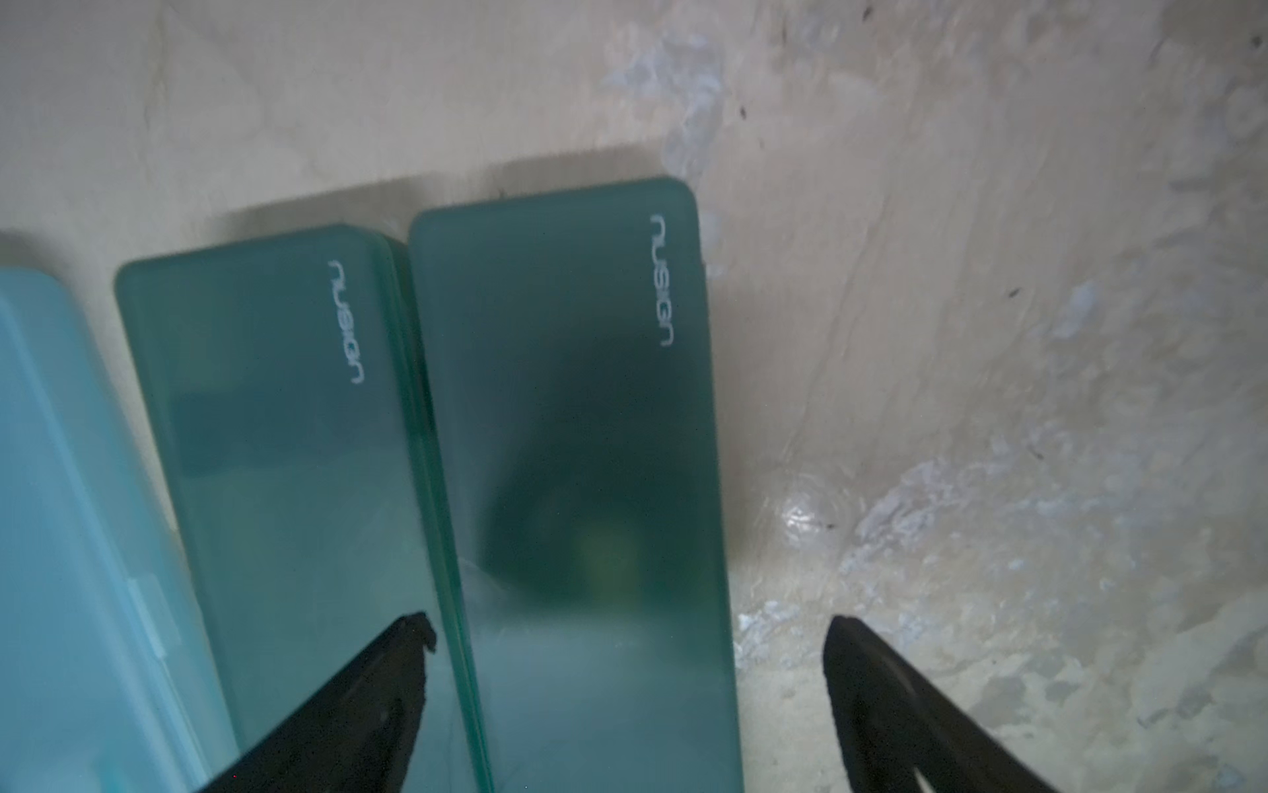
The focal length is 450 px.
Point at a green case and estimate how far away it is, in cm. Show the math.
Location: (561, 285)
Edges: (452, 515), (718, 482)
Size in the image = √((718 - 452)² + (515 - 482)²) = 268 px
Physical size ≈ 6.9 cm
Depth = focal length · physical size / size in the image = 450 · 6.9 / 268 = 11.6 cm
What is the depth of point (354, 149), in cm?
12.8
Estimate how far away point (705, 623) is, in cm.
11.8
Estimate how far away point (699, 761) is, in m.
0.125
